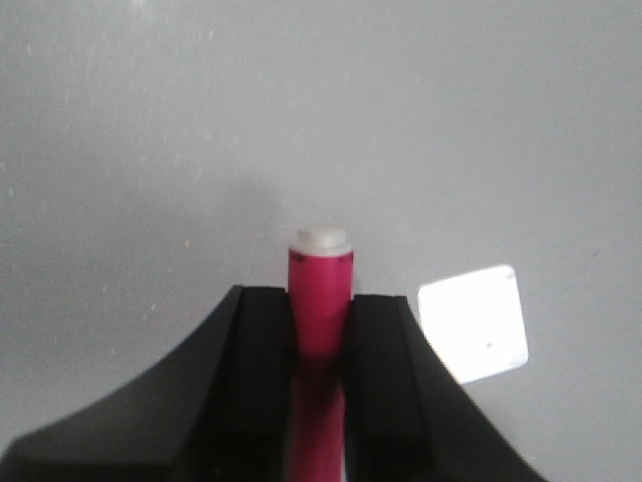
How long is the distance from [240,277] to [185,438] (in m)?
0.081

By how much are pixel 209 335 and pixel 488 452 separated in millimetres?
51

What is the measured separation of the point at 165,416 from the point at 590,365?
0.471 ft

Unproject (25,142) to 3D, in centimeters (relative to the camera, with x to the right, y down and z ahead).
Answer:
(-7.9, -2.0, 13.2)

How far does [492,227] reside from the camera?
0.496ft

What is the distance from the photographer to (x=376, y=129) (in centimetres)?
14.3

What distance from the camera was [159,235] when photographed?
0.456 ft

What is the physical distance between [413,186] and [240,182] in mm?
51

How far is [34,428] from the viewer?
5.51 inches

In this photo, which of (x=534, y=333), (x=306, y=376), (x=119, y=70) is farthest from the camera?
(x=534, y=333)

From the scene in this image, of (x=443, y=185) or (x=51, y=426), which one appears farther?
(x=443, y=185)

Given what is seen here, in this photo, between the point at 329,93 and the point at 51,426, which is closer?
the point at 51,426

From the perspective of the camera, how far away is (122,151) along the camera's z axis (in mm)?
135

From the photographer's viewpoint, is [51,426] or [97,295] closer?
[51,426]

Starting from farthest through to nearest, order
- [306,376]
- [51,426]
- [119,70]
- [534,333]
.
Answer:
[534,333] > [119,70] > [306,376] > [51,426]

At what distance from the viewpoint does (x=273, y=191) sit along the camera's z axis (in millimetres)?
142

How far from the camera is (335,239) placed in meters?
0.105

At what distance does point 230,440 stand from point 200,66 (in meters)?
0.099

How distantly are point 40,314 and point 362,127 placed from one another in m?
0.104

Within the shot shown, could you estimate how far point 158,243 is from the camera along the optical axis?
0.456 ft

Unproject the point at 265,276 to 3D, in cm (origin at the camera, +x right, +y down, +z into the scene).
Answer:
(-1.7, 1.7, 14.4)

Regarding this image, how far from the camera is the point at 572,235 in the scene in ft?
0.508

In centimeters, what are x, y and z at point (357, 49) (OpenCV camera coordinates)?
(1.0, -4.8, 14.0)
